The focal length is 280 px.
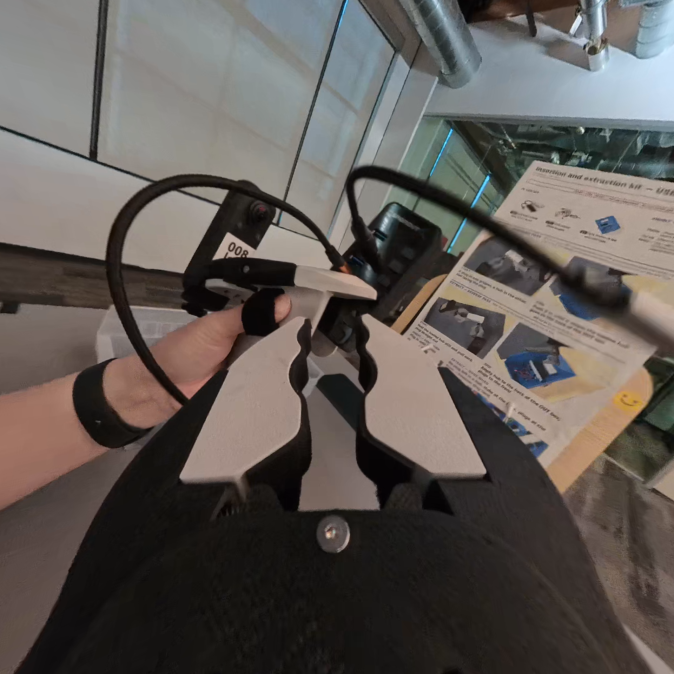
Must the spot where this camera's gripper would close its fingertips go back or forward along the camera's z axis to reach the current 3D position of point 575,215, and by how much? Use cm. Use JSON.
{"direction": "forward", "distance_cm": 28.1}

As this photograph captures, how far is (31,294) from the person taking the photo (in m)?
1.672

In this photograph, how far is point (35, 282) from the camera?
5.861ft

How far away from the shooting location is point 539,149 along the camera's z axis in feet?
11.172

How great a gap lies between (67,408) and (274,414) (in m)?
0.224

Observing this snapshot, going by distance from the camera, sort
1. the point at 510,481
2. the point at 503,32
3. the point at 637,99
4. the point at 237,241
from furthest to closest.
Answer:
1. the point at 503,32
2. the point at 637,99
3. the point at 237,241
4. the point at 510,481

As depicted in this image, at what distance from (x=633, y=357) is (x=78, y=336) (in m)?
0.823

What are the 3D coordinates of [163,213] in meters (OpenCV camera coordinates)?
(-1.470, -1.046, 2.391)

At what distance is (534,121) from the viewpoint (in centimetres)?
239.1

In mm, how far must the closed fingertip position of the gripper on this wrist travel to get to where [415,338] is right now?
402

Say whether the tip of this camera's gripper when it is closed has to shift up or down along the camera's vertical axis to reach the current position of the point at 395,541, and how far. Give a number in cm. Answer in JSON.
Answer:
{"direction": "down", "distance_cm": 4.3}

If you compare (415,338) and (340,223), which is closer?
(415,338)

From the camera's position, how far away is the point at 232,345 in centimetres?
21.7

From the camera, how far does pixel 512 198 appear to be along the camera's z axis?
486 mm

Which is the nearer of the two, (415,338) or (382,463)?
(382,463)

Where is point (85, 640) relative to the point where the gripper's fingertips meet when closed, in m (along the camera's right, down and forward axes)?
(-0.034, 0.049, -0.106)

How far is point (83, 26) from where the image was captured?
5.636 feet

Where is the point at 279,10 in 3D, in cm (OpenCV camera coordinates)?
(-45.4, -257.2, 222.4)

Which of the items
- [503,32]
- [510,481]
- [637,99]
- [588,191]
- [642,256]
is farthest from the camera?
[503,32]

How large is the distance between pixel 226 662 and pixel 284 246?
3434 mm

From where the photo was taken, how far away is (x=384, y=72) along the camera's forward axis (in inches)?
116.73

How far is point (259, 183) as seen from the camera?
2786 mm

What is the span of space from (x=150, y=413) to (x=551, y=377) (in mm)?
469

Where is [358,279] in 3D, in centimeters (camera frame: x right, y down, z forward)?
(1.5, -3.9, 19.2)

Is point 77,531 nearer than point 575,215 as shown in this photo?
Yes

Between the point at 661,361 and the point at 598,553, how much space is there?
4280 mm

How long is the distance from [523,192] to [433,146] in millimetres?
4250
